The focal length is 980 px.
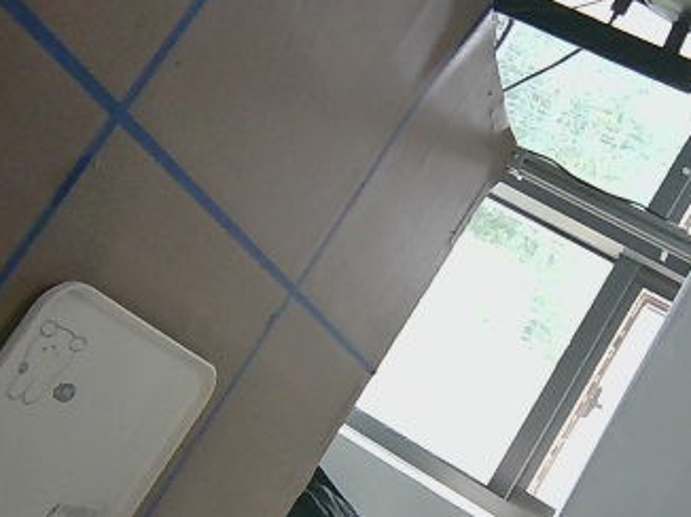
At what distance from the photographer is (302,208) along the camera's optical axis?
3.277 feet

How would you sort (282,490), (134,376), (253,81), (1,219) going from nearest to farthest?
(1,219), (253,81), (134,376), (282,490)

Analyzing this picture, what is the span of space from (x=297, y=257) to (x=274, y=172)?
0.482 ft

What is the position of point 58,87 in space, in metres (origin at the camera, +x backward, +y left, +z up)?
(-0.647, 0.177, 0.105)

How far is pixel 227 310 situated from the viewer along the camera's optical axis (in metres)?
0.97

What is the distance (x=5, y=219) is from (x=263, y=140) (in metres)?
0.27

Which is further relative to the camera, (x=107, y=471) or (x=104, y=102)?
(x=107, y=471)

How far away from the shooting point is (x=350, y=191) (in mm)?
1075

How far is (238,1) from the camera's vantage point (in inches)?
29.67

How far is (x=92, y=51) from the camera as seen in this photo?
656mm

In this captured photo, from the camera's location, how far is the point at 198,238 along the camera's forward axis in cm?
86.4

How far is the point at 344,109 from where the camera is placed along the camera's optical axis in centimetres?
97.2

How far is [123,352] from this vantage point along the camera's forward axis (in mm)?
843

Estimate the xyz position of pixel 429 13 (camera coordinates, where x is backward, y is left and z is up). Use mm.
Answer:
(-1026, -87, 251)

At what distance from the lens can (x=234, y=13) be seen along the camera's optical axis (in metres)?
0.76

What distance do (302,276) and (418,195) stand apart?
240 mm

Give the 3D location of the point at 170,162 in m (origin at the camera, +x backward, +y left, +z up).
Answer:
(-0.780, 0.132, 0.073)

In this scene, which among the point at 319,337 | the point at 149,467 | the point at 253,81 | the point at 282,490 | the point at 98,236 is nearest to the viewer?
the point at 98,236

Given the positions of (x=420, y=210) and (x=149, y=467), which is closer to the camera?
(x=149, y=467)

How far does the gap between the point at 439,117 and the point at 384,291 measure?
25.5cm

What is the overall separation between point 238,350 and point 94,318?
25.6 centimetres

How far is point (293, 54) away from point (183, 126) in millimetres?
132
